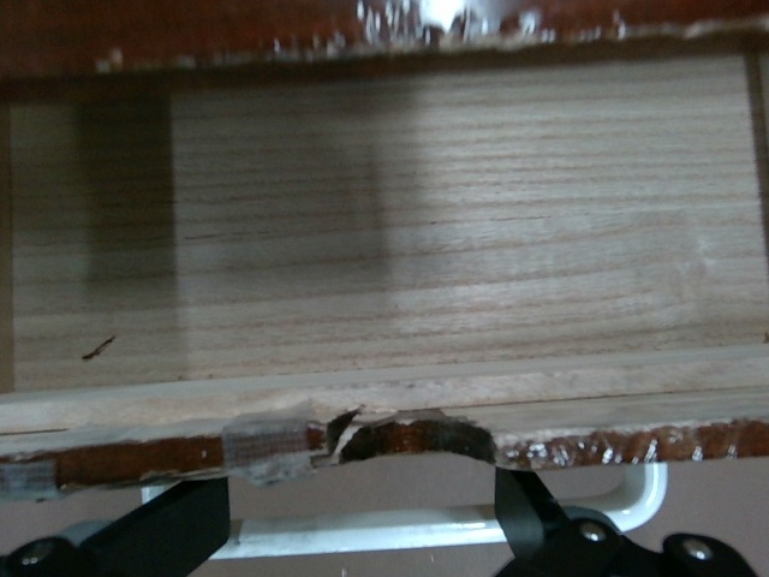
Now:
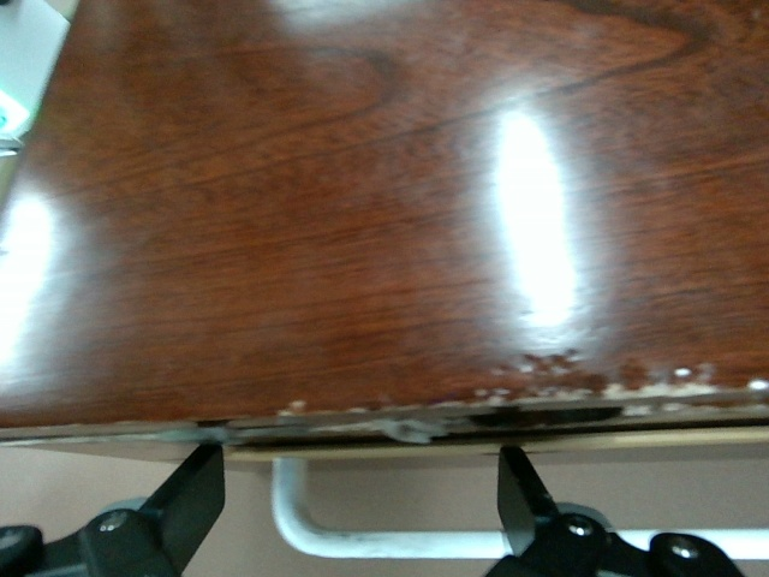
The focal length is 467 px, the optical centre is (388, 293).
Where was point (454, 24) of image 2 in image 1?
out of view
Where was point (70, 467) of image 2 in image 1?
out of view
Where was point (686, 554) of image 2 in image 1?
on the gripper
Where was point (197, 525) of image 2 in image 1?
on the gripper
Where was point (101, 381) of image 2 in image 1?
out of view
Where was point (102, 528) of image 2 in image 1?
on the gripper
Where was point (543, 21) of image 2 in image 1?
out of view
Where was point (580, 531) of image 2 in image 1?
on the gripper
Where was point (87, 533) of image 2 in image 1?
on the gripper
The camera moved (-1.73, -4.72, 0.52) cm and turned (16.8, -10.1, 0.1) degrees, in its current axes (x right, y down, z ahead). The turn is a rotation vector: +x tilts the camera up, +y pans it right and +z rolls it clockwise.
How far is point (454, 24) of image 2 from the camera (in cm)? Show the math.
In image 1: out of view, so can't triangulate
Depth ≈ 15.0 cm
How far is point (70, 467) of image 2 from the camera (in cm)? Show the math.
In image 1: out of view, so can't triangulate
Depth ≈ 34.1 cm
